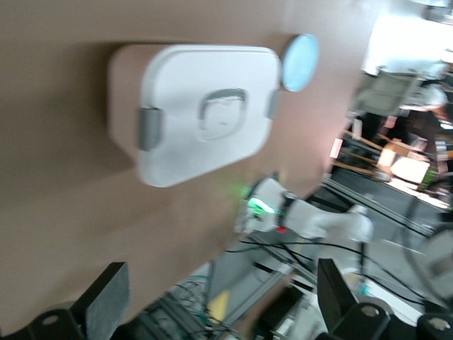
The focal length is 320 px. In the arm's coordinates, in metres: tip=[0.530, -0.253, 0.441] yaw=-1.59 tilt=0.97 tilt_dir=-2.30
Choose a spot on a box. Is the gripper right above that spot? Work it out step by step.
Box: at (198, 110)
Spot straight below the gripper: left of the picture
Offset right in the picture: about 0.222 m
Offset up in the picture: about -0.125 m
Picture right, in the arm's axes = (cos(yaw), sin(yaw)) = (cos(-1.59), sin(-1.59)) = (-0.019, -1.000)
Picture up, in the arm's axes = (-sin(yaw), cos(yaw)) = (1.000, -0.019)
Move = offset right * picture right + offset up * picture up = 0.222 * (-0.019, -1.000) + (-0.125) * (1.000, -0.019) = (-0.129, -0.220) m
New position = tip + move = (0.530, -0.253) + (-0.129, -0.220) = (0.401, -0.473) m
Length of the move = sqrt((-0.129)^2 + (-0.220)^2) = 0.255 m
Lined up (within 0.02 m)? 0.255 >= 0.02, so no
